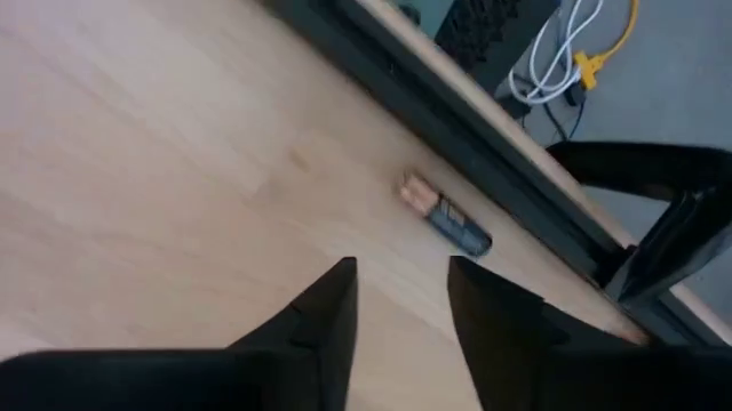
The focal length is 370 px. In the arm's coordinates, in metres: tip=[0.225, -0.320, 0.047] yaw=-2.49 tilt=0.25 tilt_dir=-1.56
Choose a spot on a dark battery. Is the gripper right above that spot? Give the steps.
Dark battery: pixel (428, 200)
Spot straight below the gripper: (377, 232)
Offset right in the picture ≈ 0.022 m
Offset up in the picture ≈ 0.014 m
Picture right, in the arm's axes = (cos(yaw), sin(yaw)) = (cos(-2.49), sin(-2.49)) = (-0.795, -0.606)
Picture up, in the arm's axes = (-sin(yaw), cos(yaw)) = (0.606, -0.795)
Move = offset right × picture right + offset up × picture up = 0.022 × (-0.795, -0.606) + 0.014 × (0.606, -0.795) = (-0.009, -0.024) m
Goal = tip + move = (0.225, -0.320) + (-0.009, -0.024) = (0.216, -0.344) m
Distance to move = √((-0.009)² + (-0.024)²) = 0.026 m
Lined up (within 0.02 m)? 0.026 ≥ 0.02, so no
